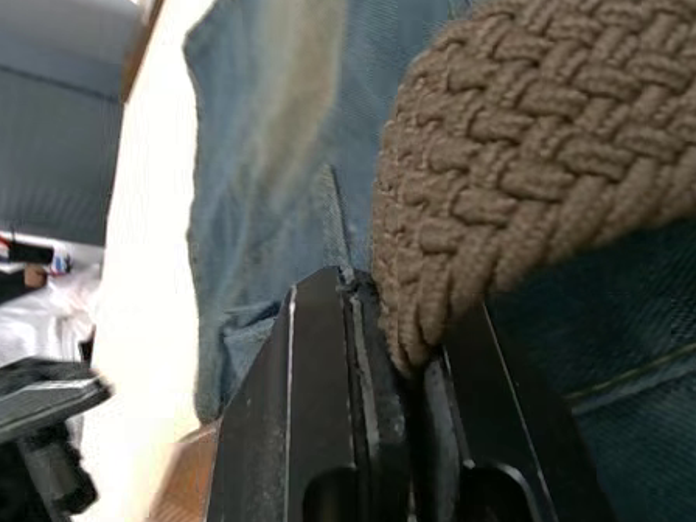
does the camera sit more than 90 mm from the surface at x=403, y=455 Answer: no
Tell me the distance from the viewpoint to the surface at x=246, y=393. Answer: approx. 68 mm
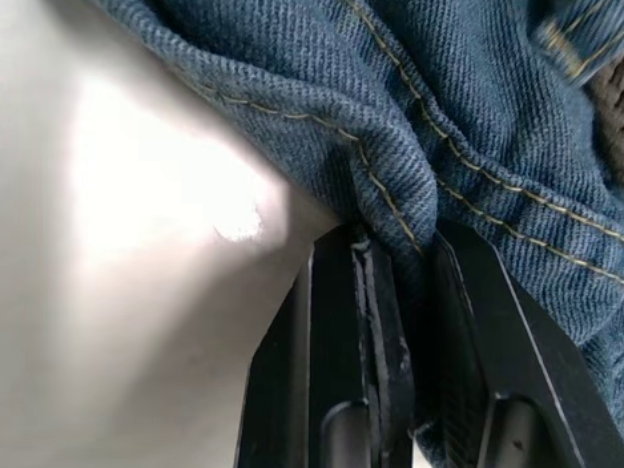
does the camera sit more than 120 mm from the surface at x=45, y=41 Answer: no
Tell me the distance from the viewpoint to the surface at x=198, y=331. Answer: approx. 91 mm
